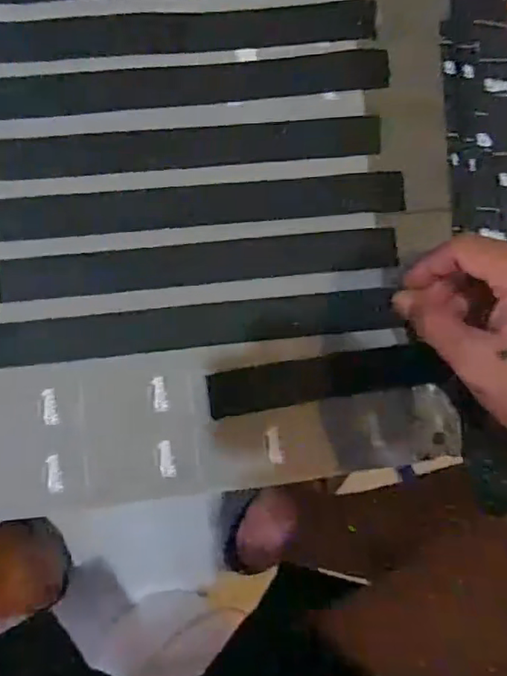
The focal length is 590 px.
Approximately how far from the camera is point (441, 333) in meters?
0.33

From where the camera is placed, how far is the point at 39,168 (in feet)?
1.09

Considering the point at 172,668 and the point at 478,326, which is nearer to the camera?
the point at 478,326

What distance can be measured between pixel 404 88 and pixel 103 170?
0.20 metres

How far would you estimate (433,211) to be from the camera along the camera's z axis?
0.37 meters

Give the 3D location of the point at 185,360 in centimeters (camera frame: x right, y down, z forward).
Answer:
(-4.0, 1.2, 34.4)

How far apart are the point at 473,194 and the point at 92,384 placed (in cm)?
26.6

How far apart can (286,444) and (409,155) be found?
19.8 cm

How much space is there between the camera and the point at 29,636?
0.46 metres

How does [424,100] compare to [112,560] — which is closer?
[424,100]

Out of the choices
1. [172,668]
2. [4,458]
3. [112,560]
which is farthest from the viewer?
[112,560]

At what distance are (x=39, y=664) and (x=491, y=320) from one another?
40.7 centimetres

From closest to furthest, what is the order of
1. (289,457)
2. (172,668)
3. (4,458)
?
1. (4,458)
2. (289,457)
3. (172,668)

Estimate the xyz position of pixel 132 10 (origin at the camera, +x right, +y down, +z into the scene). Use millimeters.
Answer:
(-76, -206, 342)

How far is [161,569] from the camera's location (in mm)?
678

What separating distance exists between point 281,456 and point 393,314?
10.9cm

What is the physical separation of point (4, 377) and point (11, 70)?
0.18 meters

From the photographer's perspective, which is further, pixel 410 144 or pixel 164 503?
pixel 164 503

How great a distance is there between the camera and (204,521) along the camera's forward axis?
69.0 centimetres

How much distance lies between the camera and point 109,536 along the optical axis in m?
0.67

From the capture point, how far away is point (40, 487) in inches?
12.66

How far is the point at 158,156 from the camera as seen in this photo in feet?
1.17

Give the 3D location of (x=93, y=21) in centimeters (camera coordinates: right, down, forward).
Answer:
(-10.0, -19.8, 33.9)
